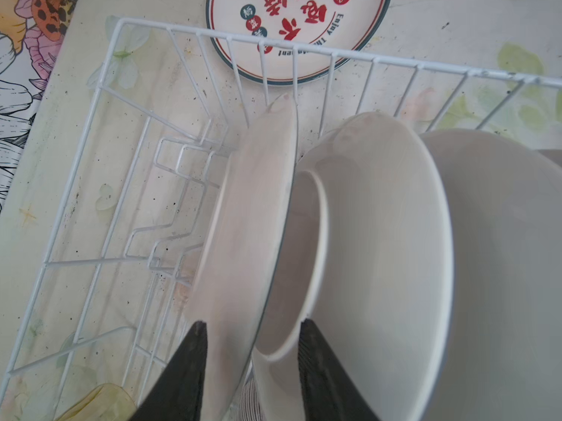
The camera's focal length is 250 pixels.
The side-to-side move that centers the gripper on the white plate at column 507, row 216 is 3.7 inches right.
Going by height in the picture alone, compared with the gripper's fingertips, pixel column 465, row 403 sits lower.
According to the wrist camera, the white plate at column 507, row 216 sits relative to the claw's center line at 1.6 inches up.
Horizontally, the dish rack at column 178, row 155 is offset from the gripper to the left.
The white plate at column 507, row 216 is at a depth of 3.6 inches.
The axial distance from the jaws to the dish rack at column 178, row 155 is 9.3 inches.
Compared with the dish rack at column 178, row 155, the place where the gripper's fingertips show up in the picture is lower.
